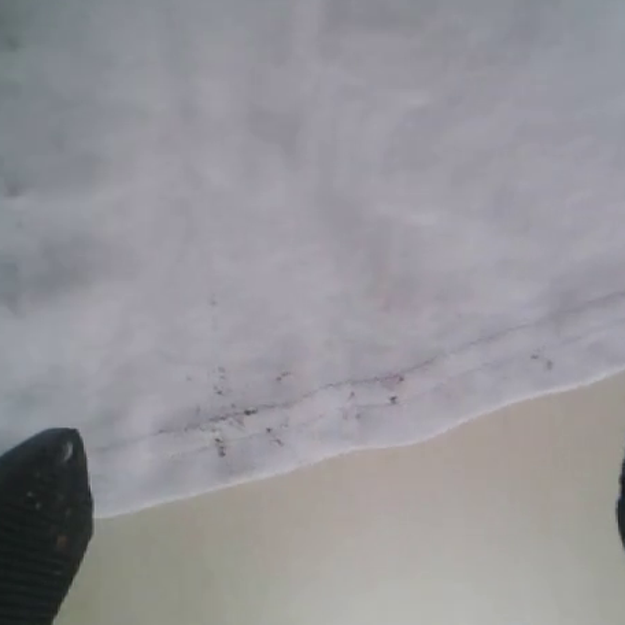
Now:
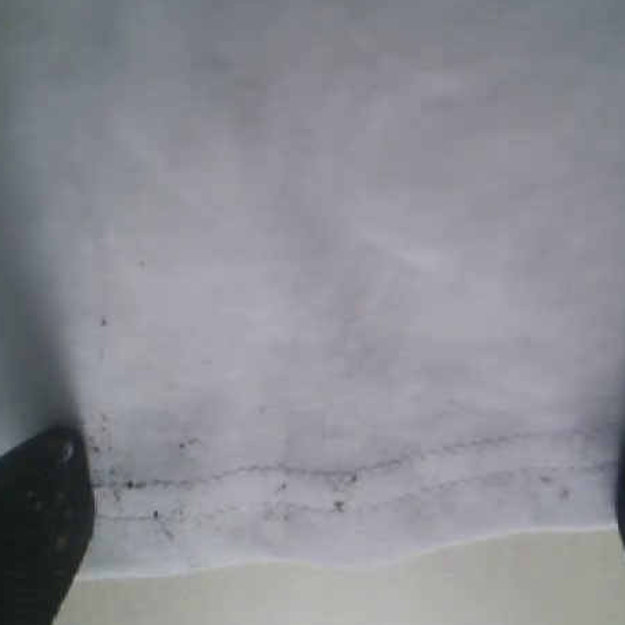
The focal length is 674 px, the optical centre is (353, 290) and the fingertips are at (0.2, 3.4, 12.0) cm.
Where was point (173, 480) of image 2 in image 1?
[276, 403]
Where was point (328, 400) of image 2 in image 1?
[374, 329]
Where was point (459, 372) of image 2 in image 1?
[464, 292]
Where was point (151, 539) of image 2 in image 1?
[268, 447]
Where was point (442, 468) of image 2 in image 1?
[461, 361]
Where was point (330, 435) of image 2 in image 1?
[379, 352]
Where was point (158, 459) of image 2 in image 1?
[263, 391]
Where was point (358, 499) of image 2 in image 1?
[406, 393]
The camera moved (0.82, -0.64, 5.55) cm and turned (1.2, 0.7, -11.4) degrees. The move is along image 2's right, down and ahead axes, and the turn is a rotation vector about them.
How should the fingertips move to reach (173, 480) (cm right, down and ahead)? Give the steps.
In image 1: (276, 403)
Lens distortion: small
Without the rotation = (276, 403) rotated by (-1.2, -0.7, 11.4) degrees = (245, 399)
Parallax in y = 399 - 480 = -81 px
Pixels from centre = 399 - 290 = 109 px
Depth = (focal length * move down - pixels from centre * move ahead) / parallax = (674 * (-0.64) - 109 * 5.55) / (-81) = (-431.36 - 604.95) / (-81) = -1036.31 / (-81) = 12.8 cm
Right of the camera = (x - centre x) * depth / focal length = (173 - 353) * 12.8 / 674 = -3.4 cm
Down from the camera = (y - centre y) * depth / focal length = (480 - 290) * 12.8 / 674 = 3.6 cm
From the fingertips = (right, down, depth) - fingertips = (-3.4, 3.6, 12.8) - (0.2, 3.4, 12.0) = (-3.6, 0.2, 0.8) cm
Between the fingers? maybe
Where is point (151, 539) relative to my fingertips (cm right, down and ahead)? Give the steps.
In image 1: (268, 447)
Lens distortion: small
Without the rotation = (268, 447) rotated by (-1.2, -0.7, 11.4) degrees = (228, 441)
Parallax in y = 441 - 539 = -98 px
Pixels from centre = 441 - 290 = 151 px
Depth = (focal length * move down - pixels from centre * move ahead) / parallax = (674 * (-0.64) - 151 * 5.55) / (-98) = (-431.36 - 838.05) / (-98) = -1269.41 / (-98) = 13.0 cm
Right of the camera = (x - centre x) * depth / focal length = (151 - 353) * 13.0 / 674 = -3.9 cm
Down from the camera = (y - centre y) * depth / focal length = (539 - 290) * 13.0 / 674 = 4.8 cm
From the fingertips = (right, down, depth) - fingertips = (-3.9, 4.8, 13.0) - (0.2, 3.4, 12.0) = (-4.1, 1.4, 1.0) cm
Between the fingers? maybe
